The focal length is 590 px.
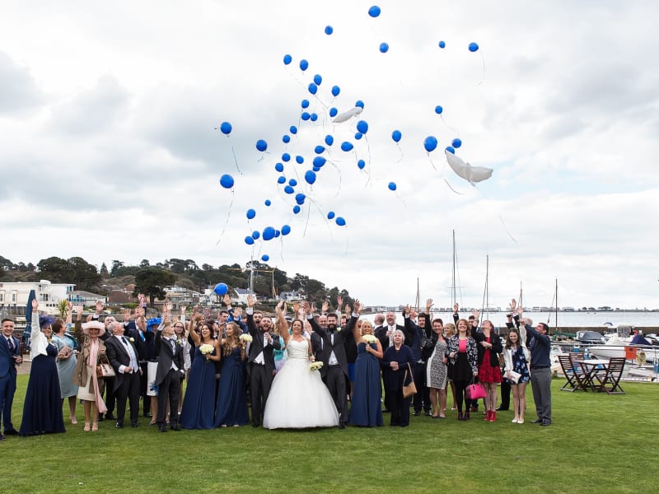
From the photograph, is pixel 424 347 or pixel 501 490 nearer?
pixel 501 490

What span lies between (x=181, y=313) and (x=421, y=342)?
170 inches

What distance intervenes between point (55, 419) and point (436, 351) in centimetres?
611

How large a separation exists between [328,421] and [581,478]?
12.3 feet

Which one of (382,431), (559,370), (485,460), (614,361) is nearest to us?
(485,460)

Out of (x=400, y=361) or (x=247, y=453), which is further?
(x=400, y=361)

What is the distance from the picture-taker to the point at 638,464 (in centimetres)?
689

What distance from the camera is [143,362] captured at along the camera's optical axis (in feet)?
31.7

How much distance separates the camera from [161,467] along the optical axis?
21.9 feet

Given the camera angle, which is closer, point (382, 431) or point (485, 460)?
point (485, 460)

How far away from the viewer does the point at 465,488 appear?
587 cm

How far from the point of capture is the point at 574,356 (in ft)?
63.2

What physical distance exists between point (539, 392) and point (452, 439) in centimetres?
201

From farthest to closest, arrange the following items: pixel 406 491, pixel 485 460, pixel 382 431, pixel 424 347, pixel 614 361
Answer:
pixel 614 361, pixel 424 347, pixel 382 431, pixel 485 460, pixel 406 491

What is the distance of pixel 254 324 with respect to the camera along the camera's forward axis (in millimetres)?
9379

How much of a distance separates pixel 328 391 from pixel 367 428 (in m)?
0.83

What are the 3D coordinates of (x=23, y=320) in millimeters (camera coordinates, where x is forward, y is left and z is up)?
(65723, 34434, -8319)

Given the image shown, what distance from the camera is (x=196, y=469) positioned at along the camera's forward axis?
656cm

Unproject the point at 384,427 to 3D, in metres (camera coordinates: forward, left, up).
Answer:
(9.16, -0.85, -2.82)

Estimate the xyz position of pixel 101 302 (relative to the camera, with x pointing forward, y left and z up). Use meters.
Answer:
(10.13, 3.94, -0.97)

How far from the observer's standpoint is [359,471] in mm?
6518

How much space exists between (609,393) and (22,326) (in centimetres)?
4875

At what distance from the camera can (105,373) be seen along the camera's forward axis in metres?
8.97
